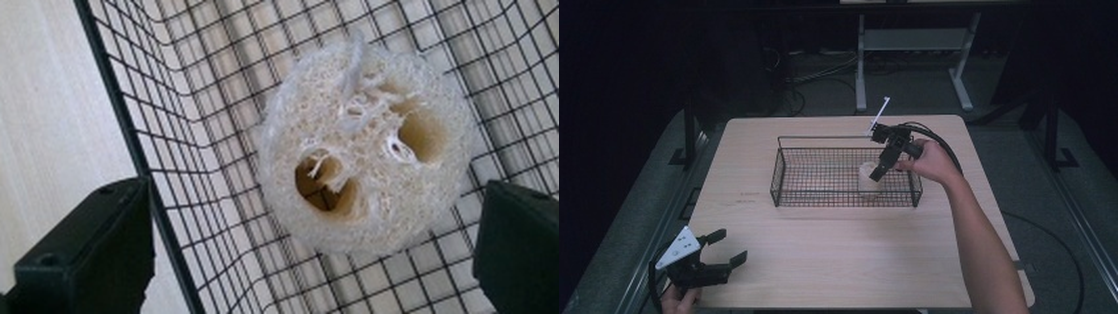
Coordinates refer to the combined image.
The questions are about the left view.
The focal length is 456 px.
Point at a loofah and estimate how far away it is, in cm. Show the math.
Position in the image: (367, 162)
Edges: (329, 252), (395, 54)
Size in pixels = √((395 - 329)² + (252 - 54)²) = 209 px
Actual size ≈ 5.9 cm
Distance from the camera = focal length · actual size / size in pixels = 456 · 5.9 / 209 = 12.9 cm
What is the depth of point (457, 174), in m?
0.131
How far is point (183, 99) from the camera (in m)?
0.220
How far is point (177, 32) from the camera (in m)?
0.220
